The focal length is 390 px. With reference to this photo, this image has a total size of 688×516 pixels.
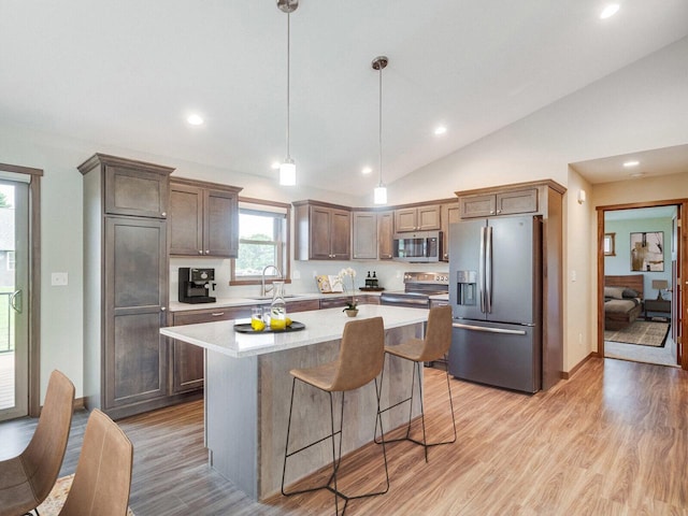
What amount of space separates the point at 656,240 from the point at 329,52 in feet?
30.5

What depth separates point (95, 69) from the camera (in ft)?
9.14

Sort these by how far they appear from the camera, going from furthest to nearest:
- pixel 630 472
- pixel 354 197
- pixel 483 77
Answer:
1. pixel 354 197
2. pixel 483 77
3. pixel 630 472

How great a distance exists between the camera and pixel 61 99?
3020mm

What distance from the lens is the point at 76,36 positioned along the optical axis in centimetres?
250

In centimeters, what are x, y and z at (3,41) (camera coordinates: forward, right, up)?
(244, -212, 135)

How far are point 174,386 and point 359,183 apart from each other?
12.1 feet

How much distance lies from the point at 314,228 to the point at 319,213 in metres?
0.24

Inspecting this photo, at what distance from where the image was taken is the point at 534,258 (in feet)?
12.9

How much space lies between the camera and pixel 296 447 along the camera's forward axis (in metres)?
2.39

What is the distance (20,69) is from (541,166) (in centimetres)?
496

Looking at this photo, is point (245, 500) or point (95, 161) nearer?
point (245, 500)

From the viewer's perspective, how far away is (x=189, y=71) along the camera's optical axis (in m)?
2.96

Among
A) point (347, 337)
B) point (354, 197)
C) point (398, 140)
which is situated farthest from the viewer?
point (354, 197)

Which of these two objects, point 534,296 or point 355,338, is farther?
point 534,296

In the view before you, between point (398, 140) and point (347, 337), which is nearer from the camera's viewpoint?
point (347, 337)

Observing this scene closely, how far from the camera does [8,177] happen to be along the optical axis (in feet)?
10.4

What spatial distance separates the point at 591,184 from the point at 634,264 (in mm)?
4957

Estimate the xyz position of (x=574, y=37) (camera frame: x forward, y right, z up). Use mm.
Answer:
(3457, 2039, 1953)

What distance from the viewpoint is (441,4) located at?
2.84 m

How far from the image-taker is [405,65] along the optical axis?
135 inches

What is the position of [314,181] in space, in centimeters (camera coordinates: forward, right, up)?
(545, -41, 107)

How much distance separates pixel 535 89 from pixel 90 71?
414 centimetres
